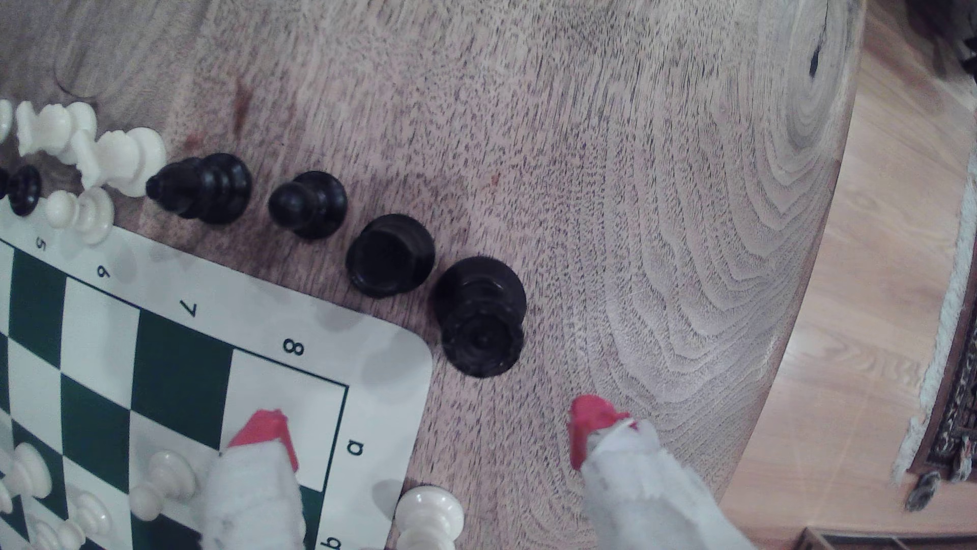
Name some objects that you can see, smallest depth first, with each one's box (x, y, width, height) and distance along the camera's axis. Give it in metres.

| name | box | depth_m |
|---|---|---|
| black chess pawn | [433, 257, 94, 121] | 0.123 |
| white chess pawn | [15, 101, 82, 63] | 0.132 |
| black chess pawn | [346, 214, 89, 84] | 0.136 |
| white chess pawn | [71, 127, 95, 70] | 0.139 |
| black chess pawn | [268, 171, 79, 68] | 0.141 |
| black chess pawn | [146, 153, 106, 71] | 0.145 |
| black chess pawn | [5, 164, 37, 52] | 0.148 |
| white chess pawn | [44, 187, 70, 58] | 0.151 |
| white chess pawn | [130, 451, 67, 70] | 0.165 |
| green white chessboard | [0, 199, 432, 351] | 0.166 |

